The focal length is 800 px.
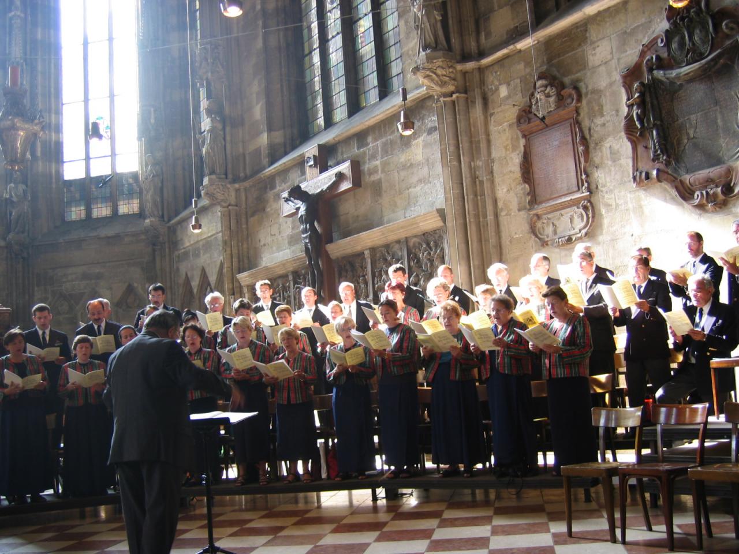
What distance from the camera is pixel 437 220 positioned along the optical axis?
1120 centimetres

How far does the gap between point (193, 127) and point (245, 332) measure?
11606 millimetres

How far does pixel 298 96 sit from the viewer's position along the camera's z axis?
52.2 feet

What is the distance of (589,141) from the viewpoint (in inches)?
380

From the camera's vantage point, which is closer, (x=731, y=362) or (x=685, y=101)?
(x=731, y=362)

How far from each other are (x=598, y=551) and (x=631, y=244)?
17.2ft

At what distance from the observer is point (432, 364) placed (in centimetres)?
698

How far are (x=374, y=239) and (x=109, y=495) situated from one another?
5.89 meters

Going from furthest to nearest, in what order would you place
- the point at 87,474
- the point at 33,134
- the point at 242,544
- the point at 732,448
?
1. the point at 33,134
2. the point at 87,474
3. the point at 242,544
4. the point at 732,448

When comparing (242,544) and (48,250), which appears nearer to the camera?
(242,544)

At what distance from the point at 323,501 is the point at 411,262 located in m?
5.11

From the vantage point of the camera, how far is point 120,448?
185 inches

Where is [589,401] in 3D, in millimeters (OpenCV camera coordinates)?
(1692, 960, 6137)

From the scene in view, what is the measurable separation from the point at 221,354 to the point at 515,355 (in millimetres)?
2631

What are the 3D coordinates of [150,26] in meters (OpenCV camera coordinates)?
(-5.36, -6.12, 19.53)

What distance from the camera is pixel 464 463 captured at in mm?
6703

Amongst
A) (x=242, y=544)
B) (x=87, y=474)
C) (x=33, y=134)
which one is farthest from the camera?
(x=33, y=134)

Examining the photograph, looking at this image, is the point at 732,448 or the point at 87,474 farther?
the point at 87,474

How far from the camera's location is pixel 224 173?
52.5 ft

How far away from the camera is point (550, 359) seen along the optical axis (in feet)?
20.2

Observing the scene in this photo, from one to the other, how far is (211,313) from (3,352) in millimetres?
2790

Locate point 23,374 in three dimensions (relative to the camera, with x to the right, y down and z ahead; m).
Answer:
(-3.57, 1.00, 8.24)

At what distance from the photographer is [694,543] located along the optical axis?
453 cm
